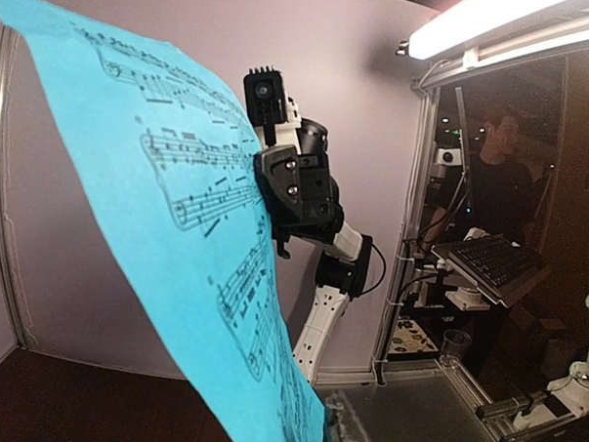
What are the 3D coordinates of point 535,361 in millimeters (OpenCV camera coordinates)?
(1710, 978, 1746)

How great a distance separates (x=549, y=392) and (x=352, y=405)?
57.4 cm

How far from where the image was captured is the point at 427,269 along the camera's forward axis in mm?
723

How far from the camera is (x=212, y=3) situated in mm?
578

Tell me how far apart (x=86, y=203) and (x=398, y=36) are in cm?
78.8

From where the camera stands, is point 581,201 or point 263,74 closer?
point 263,74

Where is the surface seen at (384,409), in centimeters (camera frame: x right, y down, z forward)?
(20.8, 43.5, 65.6)

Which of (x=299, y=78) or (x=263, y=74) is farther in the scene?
(x=299, y=78)

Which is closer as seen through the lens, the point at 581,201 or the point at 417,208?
the point at 417,208

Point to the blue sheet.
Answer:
(176, 236)

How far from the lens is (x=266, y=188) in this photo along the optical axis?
0.22 meters

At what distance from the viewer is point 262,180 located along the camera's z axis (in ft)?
0.69

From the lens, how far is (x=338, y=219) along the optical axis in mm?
408

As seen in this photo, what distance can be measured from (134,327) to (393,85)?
2.720 ft

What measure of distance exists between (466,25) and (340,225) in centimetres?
33.6

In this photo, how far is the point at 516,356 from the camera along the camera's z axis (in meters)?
1.91

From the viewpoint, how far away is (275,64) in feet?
2.04

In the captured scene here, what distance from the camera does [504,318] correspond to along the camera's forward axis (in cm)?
215.1
